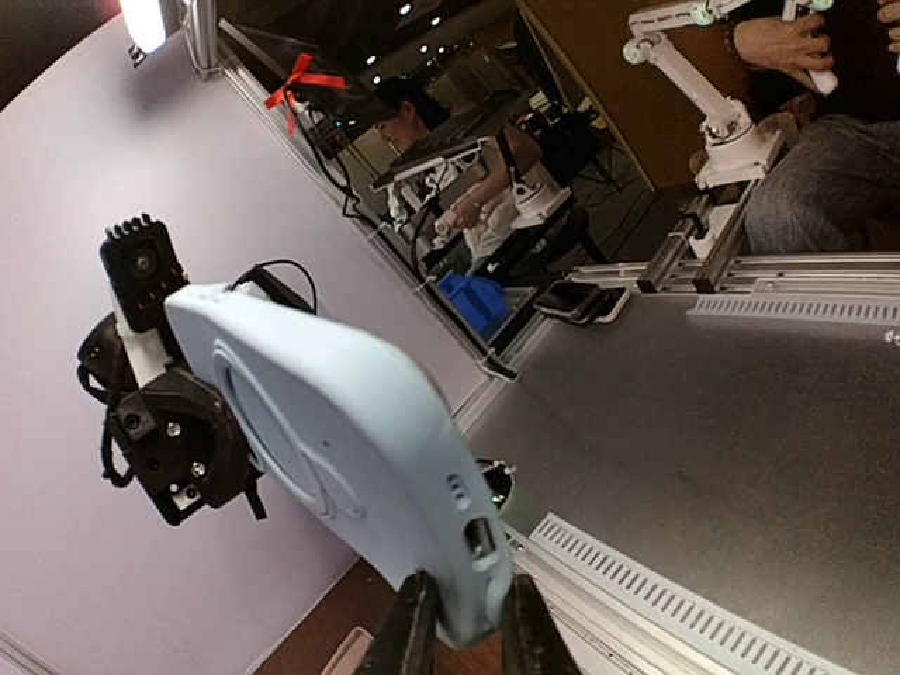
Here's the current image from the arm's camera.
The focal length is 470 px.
For the tool to point directly at the case at <325, 408>, does it move up or down in the camera picture?
1: down
2: up
2
Operator question: is the case at <325, 408> on the right of the gripper?
1: Yes
2: No
2
